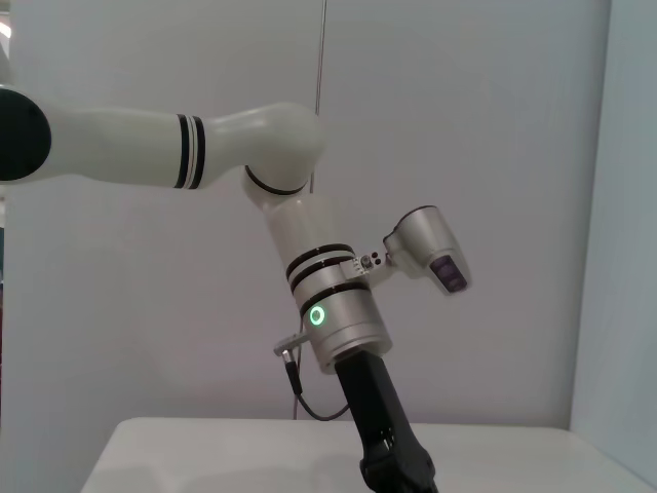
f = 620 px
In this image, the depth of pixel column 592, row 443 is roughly 0.749 metres.
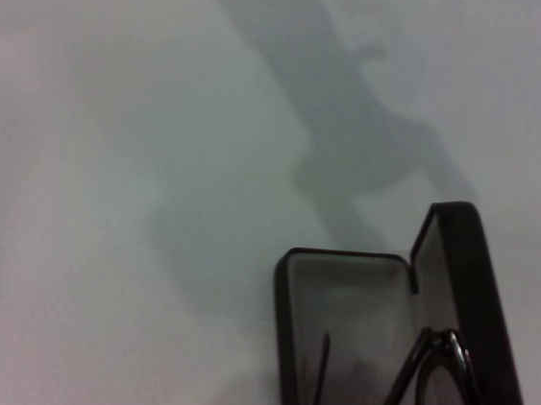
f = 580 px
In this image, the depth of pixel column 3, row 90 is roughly 0.239 metres.
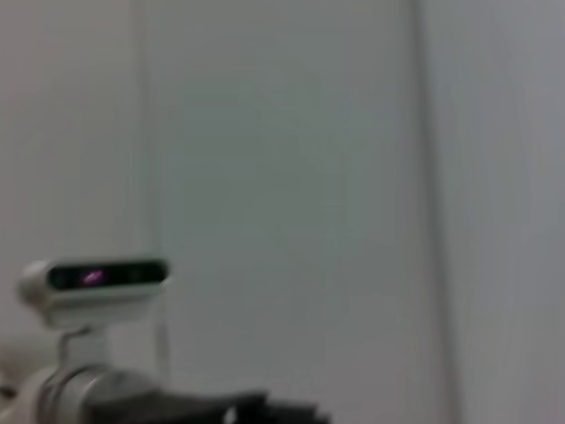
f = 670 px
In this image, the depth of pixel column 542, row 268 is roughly 0.677 metres.
